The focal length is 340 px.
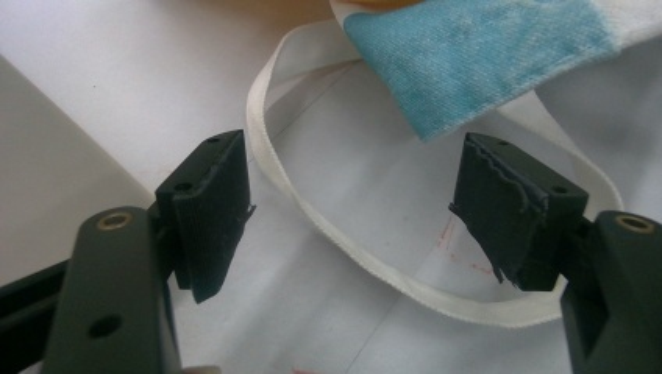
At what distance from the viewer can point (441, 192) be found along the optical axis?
158 mm

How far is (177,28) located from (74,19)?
0.230 feet

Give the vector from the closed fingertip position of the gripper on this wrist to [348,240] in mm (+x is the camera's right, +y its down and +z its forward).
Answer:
(3, 28, 39)

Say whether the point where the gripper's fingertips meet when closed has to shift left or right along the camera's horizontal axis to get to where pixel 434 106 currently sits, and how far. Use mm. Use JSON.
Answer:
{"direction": "right", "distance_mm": 33}

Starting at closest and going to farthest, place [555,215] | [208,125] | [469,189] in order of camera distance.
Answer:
[555,215], [469,189], [208,125]

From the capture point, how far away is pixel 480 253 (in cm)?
14.4

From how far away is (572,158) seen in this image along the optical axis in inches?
6.52

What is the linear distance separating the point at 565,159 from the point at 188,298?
187mm

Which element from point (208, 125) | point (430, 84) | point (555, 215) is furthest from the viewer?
point (208, 125)

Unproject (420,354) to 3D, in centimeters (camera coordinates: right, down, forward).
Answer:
(3.4, 6.3, 12.7)

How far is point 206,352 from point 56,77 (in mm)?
183

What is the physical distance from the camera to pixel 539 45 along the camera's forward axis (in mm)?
112

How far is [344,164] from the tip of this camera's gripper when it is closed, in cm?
5.9

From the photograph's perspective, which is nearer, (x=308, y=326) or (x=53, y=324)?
(x=53, y=324)

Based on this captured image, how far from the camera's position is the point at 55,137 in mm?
85

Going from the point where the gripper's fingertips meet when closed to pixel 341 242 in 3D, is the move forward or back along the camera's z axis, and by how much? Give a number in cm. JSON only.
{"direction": "forward", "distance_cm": 3.7}

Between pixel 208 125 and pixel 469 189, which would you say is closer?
pixel 469 189

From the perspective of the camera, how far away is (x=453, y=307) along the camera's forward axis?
0.13 meters

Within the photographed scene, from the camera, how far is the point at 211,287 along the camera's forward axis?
3.35 inches

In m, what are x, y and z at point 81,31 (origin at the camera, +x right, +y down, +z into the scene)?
(-0.159, -0.099, 0.214)

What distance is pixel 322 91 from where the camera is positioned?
0.621 ft

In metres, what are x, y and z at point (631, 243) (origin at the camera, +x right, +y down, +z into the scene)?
(0.058, 0.011, 0.065)

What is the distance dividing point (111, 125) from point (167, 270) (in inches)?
5.47

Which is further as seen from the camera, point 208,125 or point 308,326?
point 208,125

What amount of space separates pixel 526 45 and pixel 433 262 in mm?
88

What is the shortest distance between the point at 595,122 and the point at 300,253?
168 mm

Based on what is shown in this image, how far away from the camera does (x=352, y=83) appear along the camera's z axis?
0.629ft
